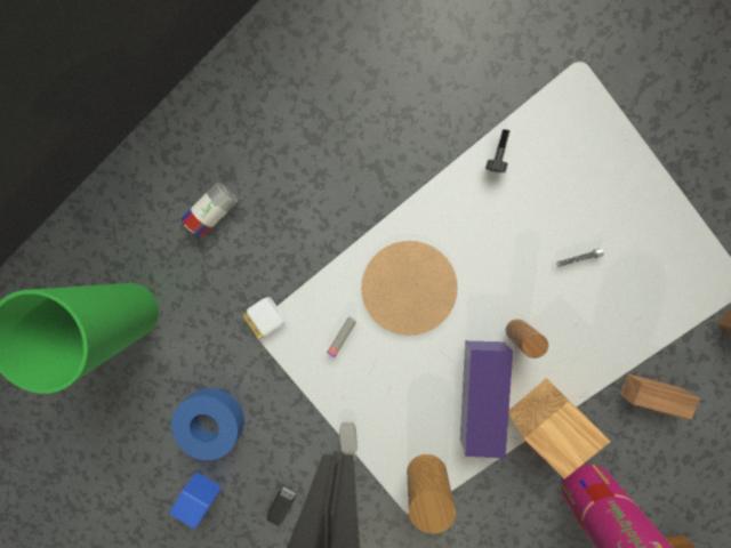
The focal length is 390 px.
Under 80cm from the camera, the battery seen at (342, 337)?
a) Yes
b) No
a
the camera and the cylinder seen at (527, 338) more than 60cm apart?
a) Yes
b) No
b
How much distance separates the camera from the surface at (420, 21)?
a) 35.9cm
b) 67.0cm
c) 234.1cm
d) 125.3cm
a
